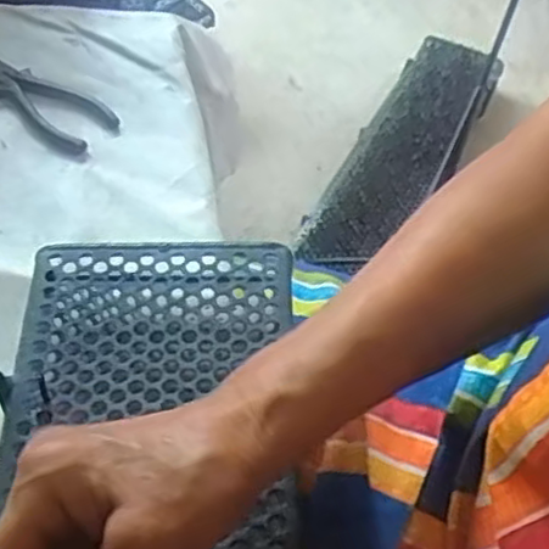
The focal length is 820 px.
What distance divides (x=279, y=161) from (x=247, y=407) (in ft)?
3.581

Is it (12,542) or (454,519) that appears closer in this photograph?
(12,542)

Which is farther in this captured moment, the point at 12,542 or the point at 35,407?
the point at 35,407

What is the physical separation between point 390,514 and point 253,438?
6.23 inches

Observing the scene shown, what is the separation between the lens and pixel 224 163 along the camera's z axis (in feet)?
2.927

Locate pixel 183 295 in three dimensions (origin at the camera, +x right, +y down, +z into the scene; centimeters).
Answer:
(-5.1, 1.2, 45.7)

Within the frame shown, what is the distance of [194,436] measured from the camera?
0.302 m

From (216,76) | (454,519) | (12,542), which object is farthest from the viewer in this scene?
(216,76)

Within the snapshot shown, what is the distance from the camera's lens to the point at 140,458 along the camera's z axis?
292 millimetres

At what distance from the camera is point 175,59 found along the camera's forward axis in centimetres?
67.7

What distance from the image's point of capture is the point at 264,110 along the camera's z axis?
145.0 cm

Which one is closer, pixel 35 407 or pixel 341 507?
pixel 35 407

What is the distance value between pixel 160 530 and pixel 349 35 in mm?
1488

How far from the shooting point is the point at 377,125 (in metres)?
1.361

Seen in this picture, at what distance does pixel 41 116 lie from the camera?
62.5 cm

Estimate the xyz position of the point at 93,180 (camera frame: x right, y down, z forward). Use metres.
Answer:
(-0.132, -0.068, 0.587)

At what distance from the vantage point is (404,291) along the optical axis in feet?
1.104

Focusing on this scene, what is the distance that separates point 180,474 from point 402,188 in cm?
102.8

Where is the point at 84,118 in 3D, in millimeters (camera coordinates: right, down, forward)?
(-148, -121, 626)

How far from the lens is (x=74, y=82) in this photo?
2.141 feet

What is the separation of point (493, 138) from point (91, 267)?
1.125 m

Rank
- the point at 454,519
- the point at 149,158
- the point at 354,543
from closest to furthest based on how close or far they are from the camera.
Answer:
the point at 454,519, the point at 354,543, the point at 149,158

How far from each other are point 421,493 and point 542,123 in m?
0.197
